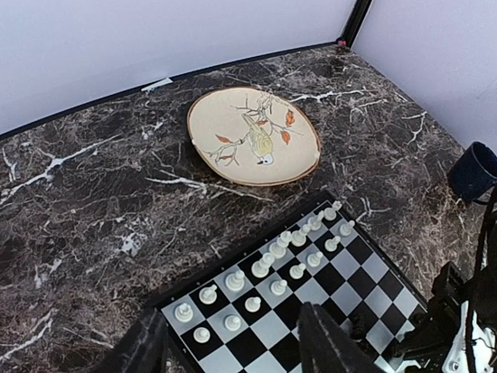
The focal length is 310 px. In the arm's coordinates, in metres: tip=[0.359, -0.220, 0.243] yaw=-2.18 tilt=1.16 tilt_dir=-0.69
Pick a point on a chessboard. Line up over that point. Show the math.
Chessboard: pixel (240, 330)
Where the gripper would land: (191, 363)
Offset right in the picture ≈ 0.049 m
Offset up in the picture ≈ 0.036 m
Picture right, in the arm's axes = (cos(yaw), sin(yaw)) = (cos(-2.18), sin(-2.18)) = (-0.572, -0.820)
Picture up, in the arm's axes = (-sin(yaw), cos(yaw)) = (0.820, -0.572)
Move = offset right × picture right + offset up × picture up = 0.049 × (-0.572, -0.820) + 0.036 × (0.820, -0.572) = (0.001, -0.061) m
Goal = tip + move = (0.359, -0.220) + (0.001, -0.061) = (0.360, -0.281) m
Length of the move = √(0.001² + (-0.061)²) = 0.061 m
Lined up before moving (within 0.02 m)? 0.061 ≥ 0.02, so no
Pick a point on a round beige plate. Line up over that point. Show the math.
Round beige plate: pixel (255, 138)
Where the gripper would land: (191, 363)
Offset right in the picture ≈ 0.079 m
Offset up in the picture ≈ 0.308 m
Picture right, in the arm's axes = (cos(yaw), sin(yaw)) = (cos(-2.18), sin(-2.18)) = (-0.572, -0.820)
Picture up, in the arm's axes = (-sin(yaw), cos(yaw)) = (0.820, -0.572)
Move = offset right × picture right + offset up × picture up = 0.079 × (-0.572, -0.820) + 0.308 × (0.820, -0.572) = (0.207, -0.241) m
Goal = tip + move = (0.359, -0.220) + (0.207, -0.241) = (0.566, -0.461) m
Length of the move = √(0.207² + (-0.241)²) = 0.318 m
Lined up before moving (within 0.02 m)? 0.318 ≥ 0.02, so no
